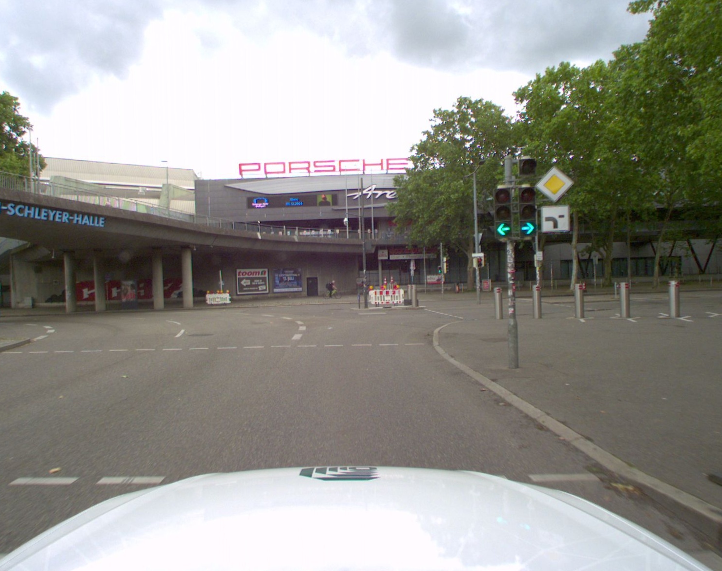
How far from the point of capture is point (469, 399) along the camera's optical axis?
6.38m

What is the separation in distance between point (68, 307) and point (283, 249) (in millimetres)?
19794

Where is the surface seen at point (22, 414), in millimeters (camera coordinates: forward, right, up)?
(5689, -4271, -1607)

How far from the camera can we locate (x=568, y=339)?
11.7m

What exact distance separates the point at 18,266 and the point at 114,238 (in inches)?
885

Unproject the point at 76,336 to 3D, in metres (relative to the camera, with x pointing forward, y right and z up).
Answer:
(15.85, -9.91, -1.75)

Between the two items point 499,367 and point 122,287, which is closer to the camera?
point 499,367

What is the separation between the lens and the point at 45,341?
14.2m

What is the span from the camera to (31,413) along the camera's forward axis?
571cm

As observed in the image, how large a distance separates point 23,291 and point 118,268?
1002 cm

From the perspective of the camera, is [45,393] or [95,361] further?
[95,361]

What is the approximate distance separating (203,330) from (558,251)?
61.7 metres

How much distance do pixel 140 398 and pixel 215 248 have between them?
38116mm

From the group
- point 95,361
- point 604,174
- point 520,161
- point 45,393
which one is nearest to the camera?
point 45,393

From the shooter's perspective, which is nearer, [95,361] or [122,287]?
[95,361]

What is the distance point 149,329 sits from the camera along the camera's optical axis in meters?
18.1

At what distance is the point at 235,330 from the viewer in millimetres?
17055

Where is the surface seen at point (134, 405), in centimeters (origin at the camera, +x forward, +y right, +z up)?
(608, -302, -156)

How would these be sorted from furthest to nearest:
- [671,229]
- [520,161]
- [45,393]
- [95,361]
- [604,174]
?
[671,229]
[604,174]
[95,361]
[520,161]
[45,393]

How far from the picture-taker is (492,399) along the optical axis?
630 cm

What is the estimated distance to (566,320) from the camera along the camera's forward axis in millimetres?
17270

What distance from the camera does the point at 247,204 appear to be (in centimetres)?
6297

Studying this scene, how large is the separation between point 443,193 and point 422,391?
42.5 meters
